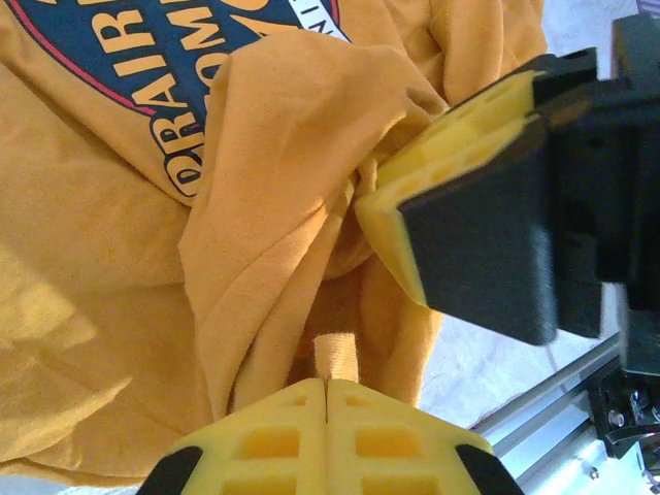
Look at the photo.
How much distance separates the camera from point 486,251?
10.1 centimetres
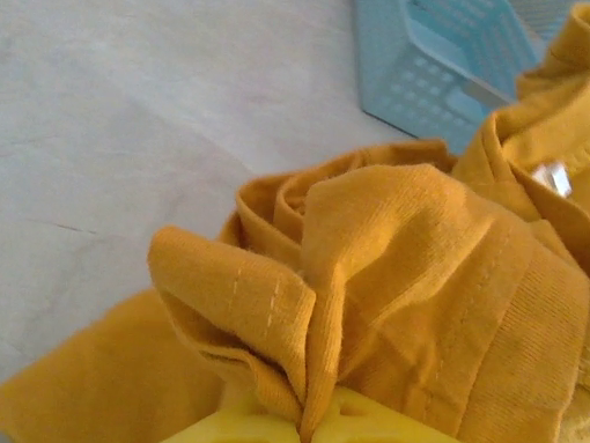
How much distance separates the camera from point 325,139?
38.1 centimetres
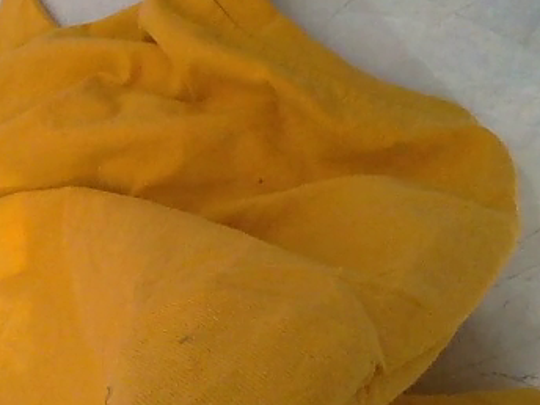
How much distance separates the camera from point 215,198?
27.2 centimetres
